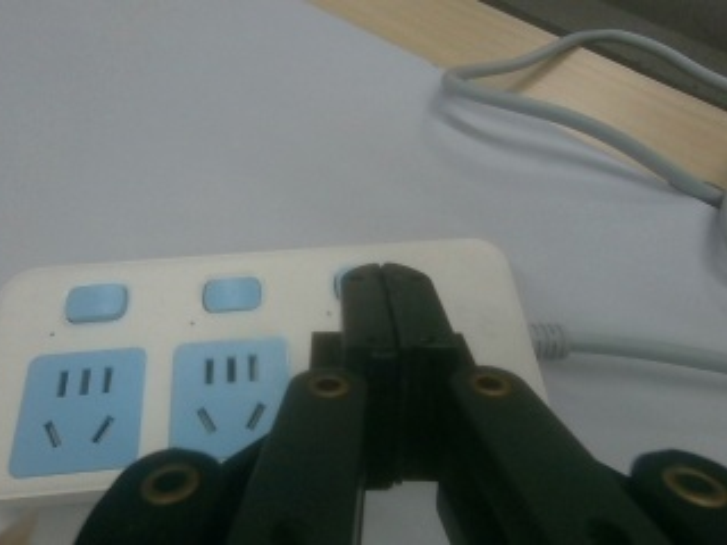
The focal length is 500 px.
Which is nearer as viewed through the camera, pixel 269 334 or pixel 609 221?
pixel 269 334

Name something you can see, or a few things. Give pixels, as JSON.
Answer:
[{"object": "cord", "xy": [655, 350]}]

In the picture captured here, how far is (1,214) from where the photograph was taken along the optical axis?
19.8 centimetres

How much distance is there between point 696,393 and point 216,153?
8.51 inches

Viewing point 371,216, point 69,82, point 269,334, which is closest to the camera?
point 269,334

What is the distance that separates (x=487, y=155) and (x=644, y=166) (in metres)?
0.075

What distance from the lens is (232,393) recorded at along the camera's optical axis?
14.1 centimetres

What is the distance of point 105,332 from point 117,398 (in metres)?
0.022

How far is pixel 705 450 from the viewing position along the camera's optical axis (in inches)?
6.90

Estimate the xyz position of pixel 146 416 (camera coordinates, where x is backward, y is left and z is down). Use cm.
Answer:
(-13.6, 6.1, 4.1)

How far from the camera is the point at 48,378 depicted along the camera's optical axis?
5.47 inches

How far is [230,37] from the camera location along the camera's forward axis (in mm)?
262

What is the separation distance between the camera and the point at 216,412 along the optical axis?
0.454 ft

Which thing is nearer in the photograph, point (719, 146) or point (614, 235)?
point (614, 235)

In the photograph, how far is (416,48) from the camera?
29.3cm

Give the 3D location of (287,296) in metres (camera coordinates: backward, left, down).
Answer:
(-0.158, 0.025, 0.008)

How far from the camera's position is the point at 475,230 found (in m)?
0.214

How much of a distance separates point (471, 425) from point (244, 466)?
0.099 ft
